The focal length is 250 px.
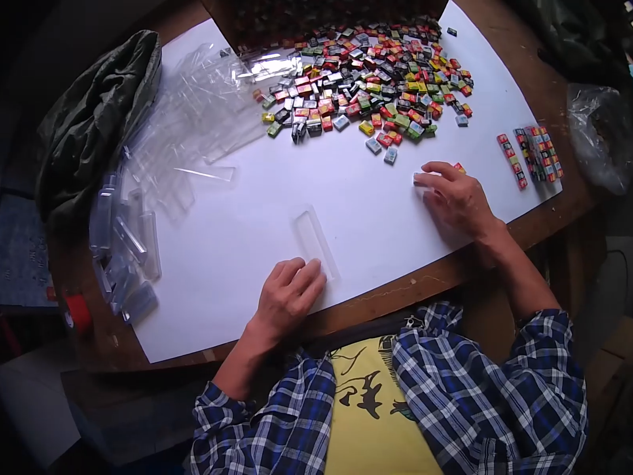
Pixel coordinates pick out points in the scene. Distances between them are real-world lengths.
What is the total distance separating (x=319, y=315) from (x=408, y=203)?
0.246m

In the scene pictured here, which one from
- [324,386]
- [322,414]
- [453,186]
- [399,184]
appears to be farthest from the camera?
[399,184]

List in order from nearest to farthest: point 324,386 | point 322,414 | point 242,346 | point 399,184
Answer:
1. point 322,414
2. point 324,386
3. point 242,346
4. point 399,184

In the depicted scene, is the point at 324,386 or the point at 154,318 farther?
the point at 154,318

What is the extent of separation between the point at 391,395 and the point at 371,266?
220 millimetres

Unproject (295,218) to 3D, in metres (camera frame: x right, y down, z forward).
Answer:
(-0.035, -0.031, 0.401)

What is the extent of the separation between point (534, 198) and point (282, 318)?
555 mm

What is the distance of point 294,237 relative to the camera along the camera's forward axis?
0.403 metres

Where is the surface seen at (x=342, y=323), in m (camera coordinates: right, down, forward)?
(0.043, 0.147, 0.399)

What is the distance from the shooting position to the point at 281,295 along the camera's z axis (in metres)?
0.331

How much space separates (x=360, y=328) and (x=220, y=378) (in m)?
0.255

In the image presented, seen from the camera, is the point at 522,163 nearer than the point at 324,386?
No

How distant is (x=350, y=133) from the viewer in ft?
1.300

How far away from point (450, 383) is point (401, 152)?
0.361 metres

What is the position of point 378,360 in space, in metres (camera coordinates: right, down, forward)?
(0.077, 0.160, 0.281)

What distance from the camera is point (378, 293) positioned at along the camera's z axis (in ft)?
1.294

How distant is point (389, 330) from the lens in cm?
35.8

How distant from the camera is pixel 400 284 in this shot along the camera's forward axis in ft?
1.284

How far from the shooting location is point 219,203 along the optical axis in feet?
1.349

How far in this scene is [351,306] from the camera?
0.396 metres

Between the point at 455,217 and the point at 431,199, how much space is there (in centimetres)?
5.2

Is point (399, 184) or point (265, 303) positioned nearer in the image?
point (265, 303)

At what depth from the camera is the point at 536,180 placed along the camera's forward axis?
1.173 ft
